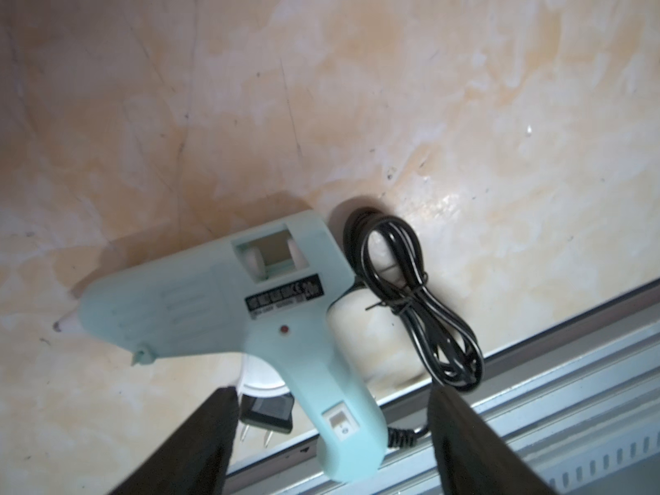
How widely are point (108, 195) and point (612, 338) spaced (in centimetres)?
27.2

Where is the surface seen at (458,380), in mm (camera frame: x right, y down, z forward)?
(61, 59, 133)

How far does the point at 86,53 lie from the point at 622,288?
27.1 centimetres

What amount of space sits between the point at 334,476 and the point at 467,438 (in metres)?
0.072

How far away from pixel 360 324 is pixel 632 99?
0.155 m

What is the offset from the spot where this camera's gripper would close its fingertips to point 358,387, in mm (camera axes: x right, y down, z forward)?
(11, 3, 16)

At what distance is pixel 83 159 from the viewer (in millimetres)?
101

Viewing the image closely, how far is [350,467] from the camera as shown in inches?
4.58

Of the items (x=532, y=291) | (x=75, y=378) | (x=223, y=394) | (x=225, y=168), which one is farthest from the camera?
(x=532, y=291)

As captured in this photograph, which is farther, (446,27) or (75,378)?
(75,378)

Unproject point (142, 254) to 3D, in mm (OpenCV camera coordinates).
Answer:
(-77, 3, 115)

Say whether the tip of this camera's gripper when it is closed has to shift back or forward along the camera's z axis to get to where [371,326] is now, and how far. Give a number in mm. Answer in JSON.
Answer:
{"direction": "forward", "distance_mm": 47}

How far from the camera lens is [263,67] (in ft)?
0.324

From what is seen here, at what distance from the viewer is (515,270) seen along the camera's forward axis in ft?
0.472

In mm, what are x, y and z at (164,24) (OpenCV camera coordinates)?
(-55, -69, 91)

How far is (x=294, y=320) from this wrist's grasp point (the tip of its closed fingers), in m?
0.029

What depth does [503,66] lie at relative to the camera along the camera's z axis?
0.360 ft

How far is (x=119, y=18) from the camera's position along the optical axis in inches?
3.50

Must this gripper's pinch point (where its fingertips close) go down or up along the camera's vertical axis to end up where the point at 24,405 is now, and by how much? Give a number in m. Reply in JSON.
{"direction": "down", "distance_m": 0.019}

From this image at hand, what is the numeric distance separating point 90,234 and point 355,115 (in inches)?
4.46

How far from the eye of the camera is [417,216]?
0.414 ft

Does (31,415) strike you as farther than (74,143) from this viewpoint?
Yes

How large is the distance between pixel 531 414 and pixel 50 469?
278 millimetres

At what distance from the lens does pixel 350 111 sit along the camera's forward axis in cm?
10.8

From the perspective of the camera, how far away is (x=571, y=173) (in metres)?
0.129

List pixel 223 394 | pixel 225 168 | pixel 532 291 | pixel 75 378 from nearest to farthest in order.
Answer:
pixel 223 394 < pixel 225 168 < pixel 75 378 < pixel 532 291

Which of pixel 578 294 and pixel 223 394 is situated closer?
pixel 223 394
